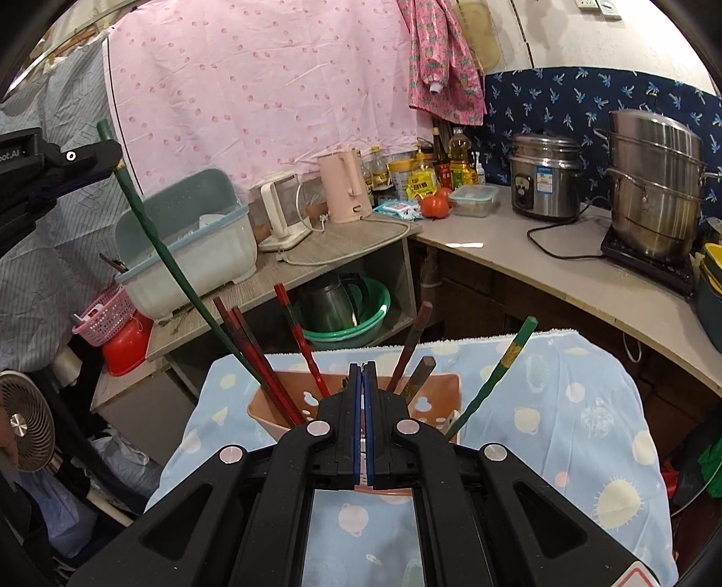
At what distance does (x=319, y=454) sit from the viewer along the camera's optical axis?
0.232 ft

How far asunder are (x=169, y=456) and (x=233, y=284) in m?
0.66

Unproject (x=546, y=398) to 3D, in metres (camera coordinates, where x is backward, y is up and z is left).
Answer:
(-0.291, -0.123, -0.237)

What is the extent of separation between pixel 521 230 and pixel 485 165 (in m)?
0.64

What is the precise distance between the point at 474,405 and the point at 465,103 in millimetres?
1196

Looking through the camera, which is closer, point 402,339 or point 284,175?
point 284,175

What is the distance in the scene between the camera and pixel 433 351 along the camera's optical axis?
0.45 m

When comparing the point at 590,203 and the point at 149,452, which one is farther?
the point at 590,203

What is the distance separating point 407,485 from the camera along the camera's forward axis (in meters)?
0.07

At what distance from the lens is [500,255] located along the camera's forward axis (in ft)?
1.95

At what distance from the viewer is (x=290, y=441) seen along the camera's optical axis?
0.07 m

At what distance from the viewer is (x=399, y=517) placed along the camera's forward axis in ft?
0.79

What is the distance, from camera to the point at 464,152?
0.89m

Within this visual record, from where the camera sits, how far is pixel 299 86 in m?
0.74

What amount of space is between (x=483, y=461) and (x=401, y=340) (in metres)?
0.97

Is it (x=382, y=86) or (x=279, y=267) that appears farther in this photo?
(x=382, y=86)

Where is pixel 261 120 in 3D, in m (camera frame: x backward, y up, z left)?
(-0.737, 0.608, 0.337)

